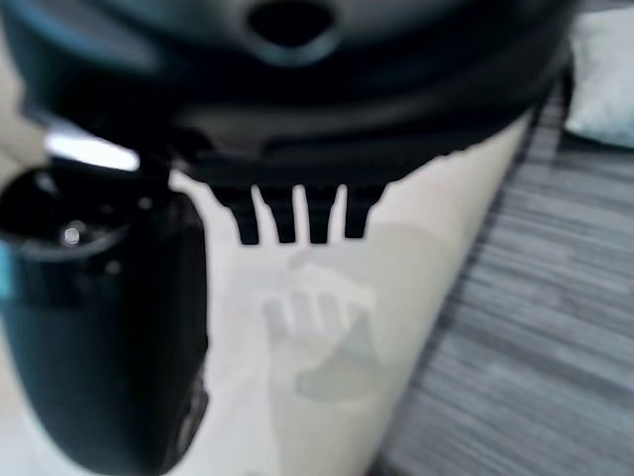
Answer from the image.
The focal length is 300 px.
depth to point <319, 335> (cm): 25.9
sensor-to-point <26, 159> distance (cm): 42.2
range point <167, 173> to point <109, 367> (cm): 4.5
direct distance point <366, 289>–point <26, 159> (cm): 51.0
point-to-point distance point <319, 335>–point <273, 372> (cm): 4.9
point <167, 173>-point <366, 289> closer to camera: point <167, 173>
